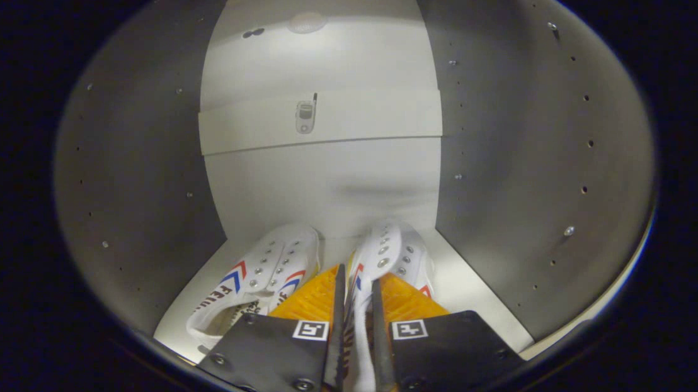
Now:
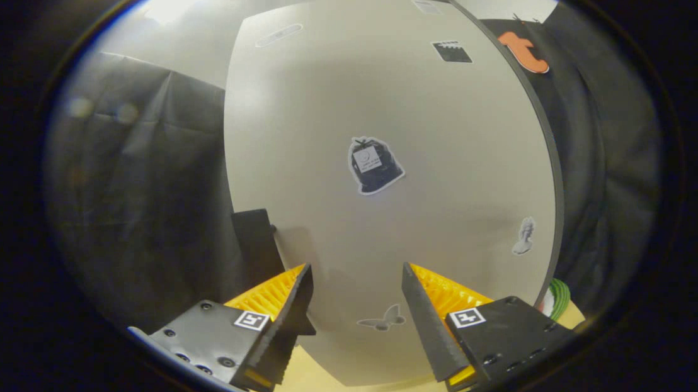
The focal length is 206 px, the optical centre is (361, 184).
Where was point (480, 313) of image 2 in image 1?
on the gripper
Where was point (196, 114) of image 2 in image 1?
out of view
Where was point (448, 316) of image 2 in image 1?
on the gripper
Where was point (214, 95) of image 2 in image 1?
out of view
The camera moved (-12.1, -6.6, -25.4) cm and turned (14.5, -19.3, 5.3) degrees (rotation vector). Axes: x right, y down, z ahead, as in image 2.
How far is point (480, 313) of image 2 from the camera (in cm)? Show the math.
In image 1: it moves with the camera, so can't triangulate
Estimated depth ≈ 6.0 cm
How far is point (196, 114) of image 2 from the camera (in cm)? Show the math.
In image 1: out of view, so can't triangulate
Estimated depth ≈ 59.8 cm
